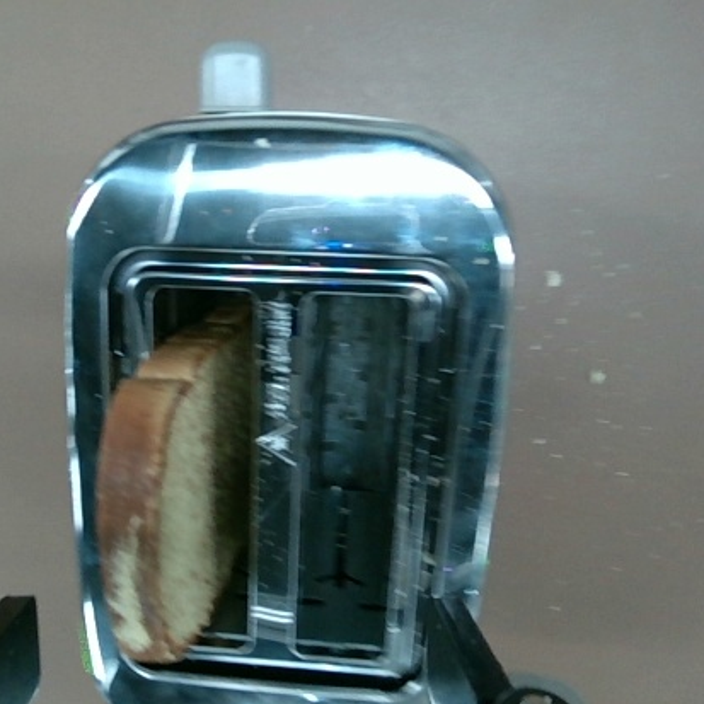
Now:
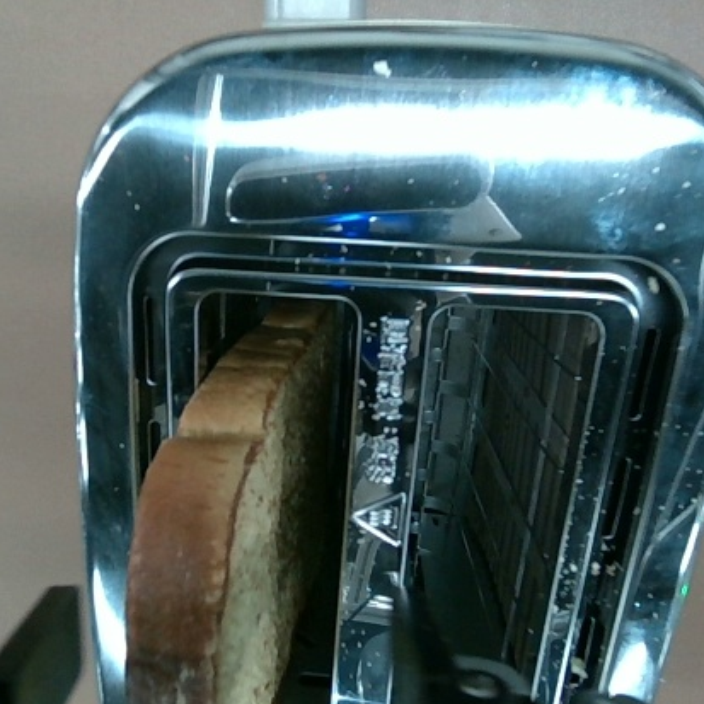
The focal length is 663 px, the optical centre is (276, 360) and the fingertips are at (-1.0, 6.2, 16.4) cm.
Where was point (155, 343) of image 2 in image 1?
[123, 325]
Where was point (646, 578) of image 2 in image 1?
[462, 481]
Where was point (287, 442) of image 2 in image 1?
[217, 398]
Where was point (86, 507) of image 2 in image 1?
[73, 440]
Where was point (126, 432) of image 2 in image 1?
[101, 385]
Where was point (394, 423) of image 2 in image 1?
[285, 374]
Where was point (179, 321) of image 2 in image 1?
[139, 308]
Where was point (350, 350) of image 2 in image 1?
[254, 328]
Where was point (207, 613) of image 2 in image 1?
[148, 479]
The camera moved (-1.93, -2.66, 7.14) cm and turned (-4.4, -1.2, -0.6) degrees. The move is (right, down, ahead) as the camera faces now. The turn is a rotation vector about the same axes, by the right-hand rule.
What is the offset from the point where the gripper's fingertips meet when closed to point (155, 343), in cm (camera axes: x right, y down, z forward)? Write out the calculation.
Same point in image 1: (123, 325)
Lens distortion: small
Without the rotation = (123, 325) rotated by (4.4, 1.2, 0.6) degrees = (137, 272)
Disparity in y = 272 - 343 = -71 px
Pixels from centre = 272 - 360 = -88 px
Depth = (focal length * move down - pixels from centre * move ahead) / disparity = (663 * (-2.66) - (-88) * 7.14) / (-71) = (-1763.58 - (-628.32)) / (-71) = -1135.26 / (-71) = 16.0 cm
Right of the camera = (x - centre x) * depth / focal length = (155 - 276) * 16.0 / 663 = -2.9 cm
Down from the camera = (y - centre y) * depth / focal length = (343 - 360) * 16.0 / 663 = -0.4 cm
Offset = (right, down, depth) - fingertips = (-2.9, -0.4, 16.0) - (-1.0, 6.2, 16.4) = (-1.9, -6.6, -0.4) cm
If I closed now, would that point be between the fingertips? no
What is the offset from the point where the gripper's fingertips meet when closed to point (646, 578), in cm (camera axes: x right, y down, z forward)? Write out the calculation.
Same point in image 1: (462, 481)
Lens distortion: small
Without the rotation = (462, 481) rotated by (4.4, 1.2, 0.6) degrees = (474, 432)
Disparity in x = 474 - 646 = -172 px
Pixels from centre = 474 - 276 = 198 px
Depth = (focal length * move right - pixels from centre * move ahead) / disparity = (663 * (-1.93) - 198 * 7.14) / (-172) = (-1279.59 - 1413.72) / (-172) = -2693.31 / (-172) = 15.7 cm
Right of the camera = (x - centre x) * depth / focal length = (646 - 276) * 15.7 / 663 = 8.8 cm
Down from the camera = (y - centre y) * depth / focal length = (578 - 360) * 15.7 / 663 = 5.2 cm
Offset = (right, down, depth) - fingertips = (8.8, 5.2, 15.7) - (-1.0, 6.2, 16.4) = (9.8, -1.0, -0.7) cm
If I closed now, would that point be between the fingertips? no
